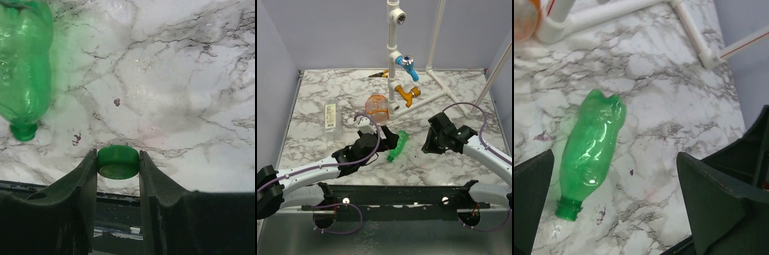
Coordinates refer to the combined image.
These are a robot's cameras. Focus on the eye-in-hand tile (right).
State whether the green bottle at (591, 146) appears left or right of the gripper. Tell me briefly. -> Left, judging by the image.
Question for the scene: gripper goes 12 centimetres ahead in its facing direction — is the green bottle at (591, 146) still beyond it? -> No.
